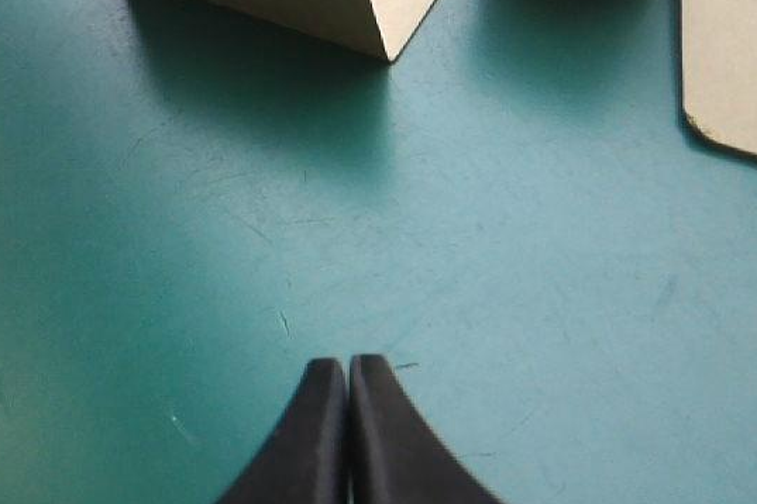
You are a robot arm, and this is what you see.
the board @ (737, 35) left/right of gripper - Right.
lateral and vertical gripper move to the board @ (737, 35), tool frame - Right 0.186 m; up 0.039 m.
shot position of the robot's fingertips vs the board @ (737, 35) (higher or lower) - Lower.
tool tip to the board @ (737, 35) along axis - 0.234 m.
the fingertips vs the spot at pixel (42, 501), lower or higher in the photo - Higher.
